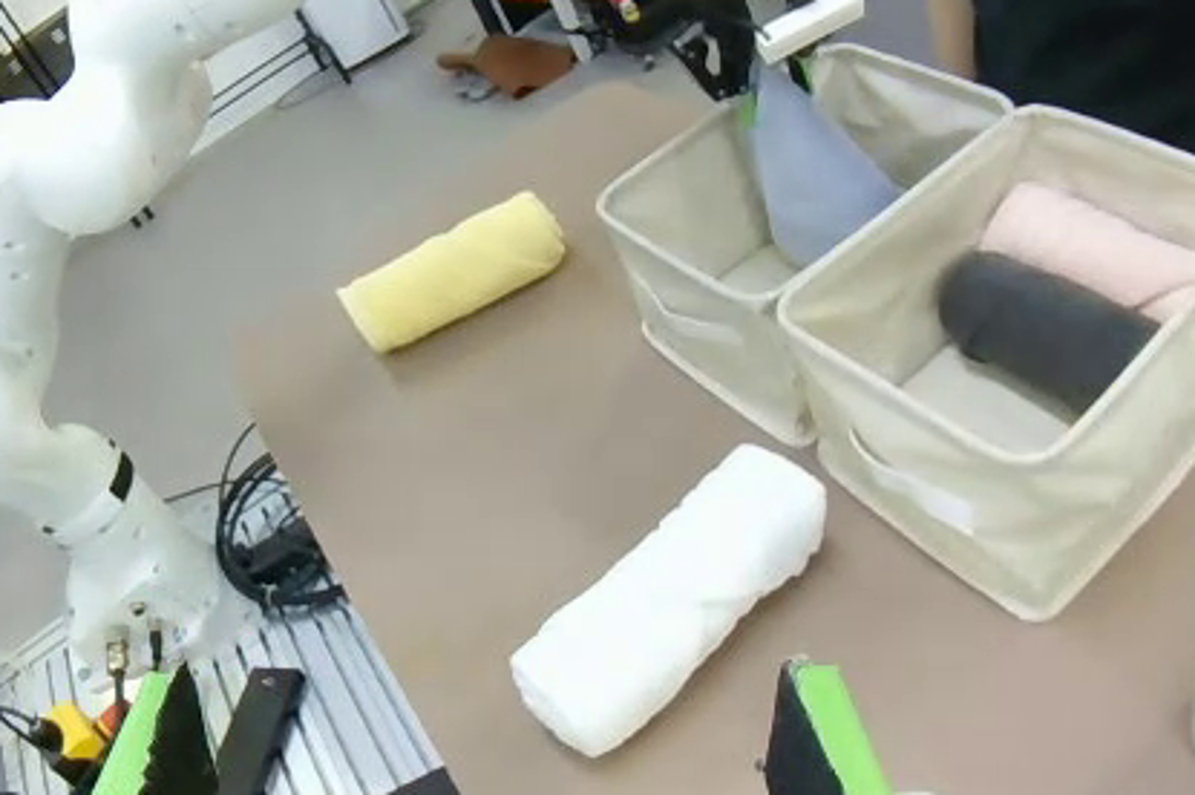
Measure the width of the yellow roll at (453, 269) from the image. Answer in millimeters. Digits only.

83

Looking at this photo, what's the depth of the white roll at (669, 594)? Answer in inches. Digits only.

24.0

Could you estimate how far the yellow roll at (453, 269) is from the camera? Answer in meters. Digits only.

0.969

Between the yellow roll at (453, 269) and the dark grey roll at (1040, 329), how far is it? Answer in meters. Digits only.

0.531

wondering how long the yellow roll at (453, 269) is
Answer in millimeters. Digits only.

214

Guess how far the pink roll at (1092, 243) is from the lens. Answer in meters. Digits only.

0.635

